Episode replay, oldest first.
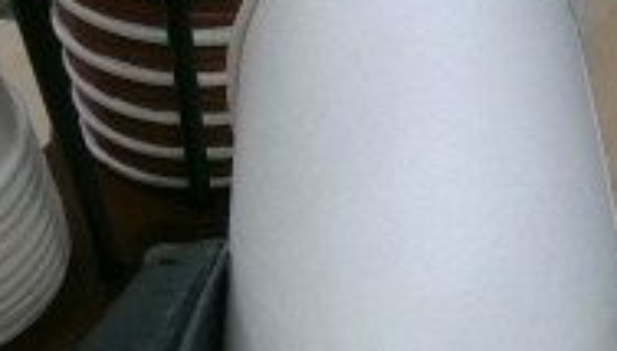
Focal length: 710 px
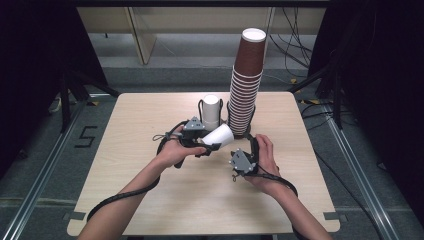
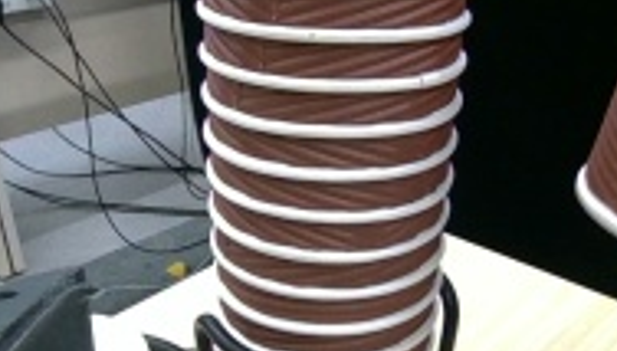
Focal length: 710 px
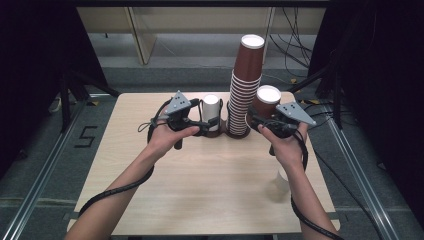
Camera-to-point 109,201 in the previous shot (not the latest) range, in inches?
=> About 80.6 inches
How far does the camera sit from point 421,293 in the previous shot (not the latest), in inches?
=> About 9.8 inches
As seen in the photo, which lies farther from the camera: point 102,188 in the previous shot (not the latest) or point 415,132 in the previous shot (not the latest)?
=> Point 102,188 in the previous shot (not the latest)
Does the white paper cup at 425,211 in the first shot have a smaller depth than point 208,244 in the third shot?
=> Yes
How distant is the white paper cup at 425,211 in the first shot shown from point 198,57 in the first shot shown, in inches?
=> About 5.5 inches
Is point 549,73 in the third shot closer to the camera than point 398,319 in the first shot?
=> No
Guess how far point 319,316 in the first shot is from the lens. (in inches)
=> About 2.8 inches
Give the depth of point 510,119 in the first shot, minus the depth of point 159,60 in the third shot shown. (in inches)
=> -69.0 inches
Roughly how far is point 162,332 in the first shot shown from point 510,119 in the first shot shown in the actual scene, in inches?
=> About 1.8 inches
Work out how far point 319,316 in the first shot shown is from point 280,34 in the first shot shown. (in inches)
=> About 1.7 inches
